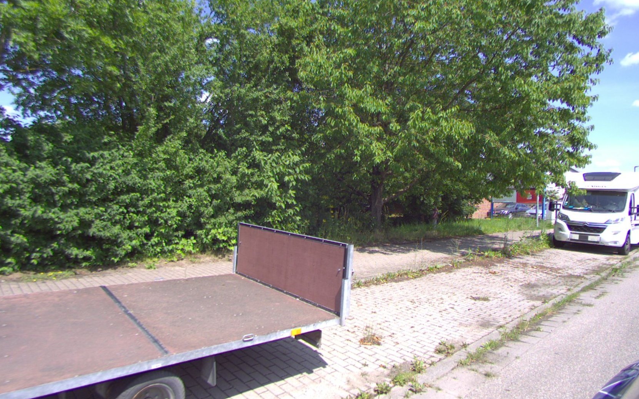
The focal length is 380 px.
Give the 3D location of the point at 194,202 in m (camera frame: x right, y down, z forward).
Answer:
(-2.51, 0.05, 7.59)

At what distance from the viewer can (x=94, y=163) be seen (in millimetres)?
6584

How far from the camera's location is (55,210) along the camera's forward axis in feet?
18.5

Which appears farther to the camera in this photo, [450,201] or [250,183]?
[450,201]

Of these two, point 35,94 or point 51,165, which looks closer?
point 51,165

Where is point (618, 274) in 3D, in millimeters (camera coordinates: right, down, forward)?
(6766, 1651, 8984)

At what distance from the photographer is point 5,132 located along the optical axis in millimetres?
6556

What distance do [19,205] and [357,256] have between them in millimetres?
6791

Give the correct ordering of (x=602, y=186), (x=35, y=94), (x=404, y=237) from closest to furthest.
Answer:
(x=35, y=94) < (x=404, y=237) < (x=602, y=186)

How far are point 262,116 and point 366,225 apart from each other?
5873 millimetres

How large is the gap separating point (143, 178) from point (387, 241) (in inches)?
292

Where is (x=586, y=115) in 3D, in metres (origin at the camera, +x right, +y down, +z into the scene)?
(6.16, -1.88, 9.16)

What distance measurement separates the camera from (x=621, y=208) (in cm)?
1286

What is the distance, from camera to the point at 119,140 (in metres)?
8.29

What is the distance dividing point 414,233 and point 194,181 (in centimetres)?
870

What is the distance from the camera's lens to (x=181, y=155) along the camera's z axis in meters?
8.32

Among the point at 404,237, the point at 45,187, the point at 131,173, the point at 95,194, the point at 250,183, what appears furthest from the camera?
the point at 404,237

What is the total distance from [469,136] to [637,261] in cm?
615

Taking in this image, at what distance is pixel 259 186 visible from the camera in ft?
28.7

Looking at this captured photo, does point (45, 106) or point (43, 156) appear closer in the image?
point (43, 156)

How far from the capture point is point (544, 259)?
414 inches

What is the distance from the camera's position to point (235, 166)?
8576 millimetres

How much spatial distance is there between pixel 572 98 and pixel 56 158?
10.2 metres
